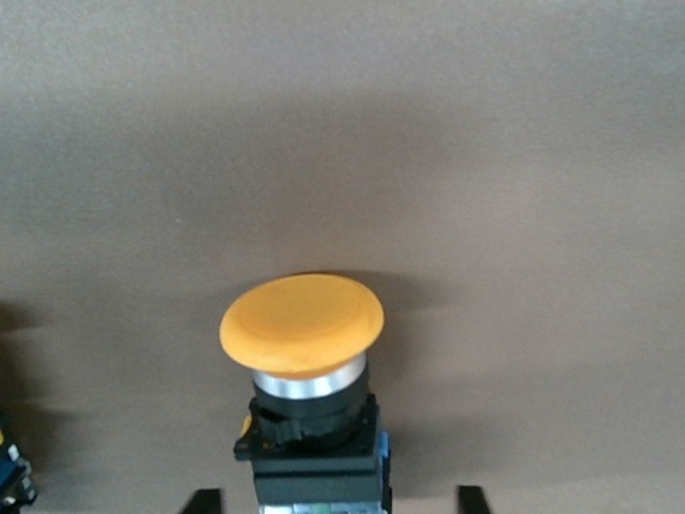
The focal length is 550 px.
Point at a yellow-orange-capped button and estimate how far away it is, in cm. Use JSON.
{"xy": [300, 326], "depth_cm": 12.6}
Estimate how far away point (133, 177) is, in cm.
13.4
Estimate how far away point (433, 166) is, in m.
0.13
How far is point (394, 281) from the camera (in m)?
0.15
